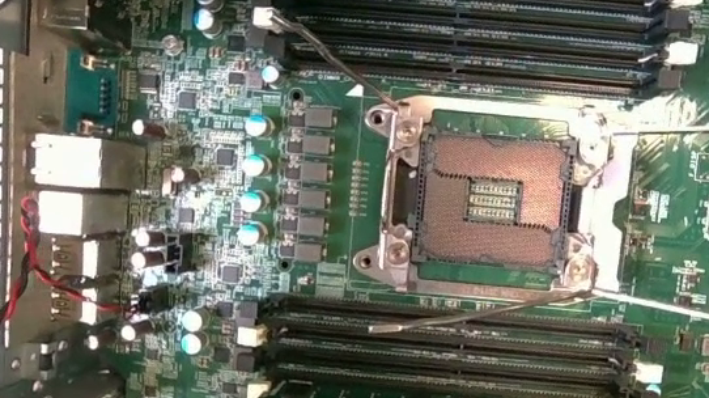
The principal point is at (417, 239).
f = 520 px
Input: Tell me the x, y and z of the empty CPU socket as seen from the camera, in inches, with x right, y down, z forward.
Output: (1.1, -0.6, 7.9)
